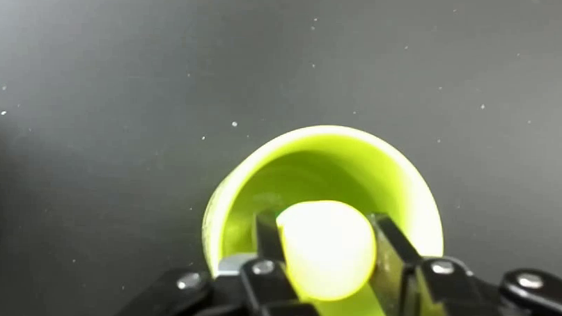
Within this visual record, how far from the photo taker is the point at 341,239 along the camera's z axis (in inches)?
6.24

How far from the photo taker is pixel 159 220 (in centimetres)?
26.9

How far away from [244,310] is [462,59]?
0.243 meters

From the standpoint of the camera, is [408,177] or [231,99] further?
[231,99]

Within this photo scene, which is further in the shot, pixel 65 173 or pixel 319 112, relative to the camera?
pixel 319 112

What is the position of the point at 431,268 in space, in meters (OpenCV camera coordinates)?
(0.037, 0.028, 0.130)

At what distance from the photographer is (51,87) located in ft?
0.866

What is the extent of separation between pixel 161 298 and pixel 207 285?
0.48 inches

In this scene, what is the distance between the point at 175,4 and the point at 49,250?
0.487ft

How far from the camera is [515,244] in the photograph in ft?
1.009

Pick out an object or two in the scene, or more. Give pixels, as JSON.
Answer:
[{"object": "lime mug-like cup", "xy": [322, 163]}]

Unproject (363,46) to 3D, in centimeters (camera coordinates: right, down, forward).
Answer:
(4.6, -6.3, 30.1)

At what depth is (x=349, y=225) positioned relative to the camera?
0.528 ft

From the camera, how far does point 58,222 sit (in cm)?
25.8

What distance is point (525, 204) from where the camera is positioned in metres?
0.311

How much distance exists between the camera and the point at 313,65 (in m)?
0.294

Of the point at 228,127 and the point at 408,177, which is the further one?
the point at 228,127

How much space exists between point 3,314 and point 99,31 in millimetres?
158
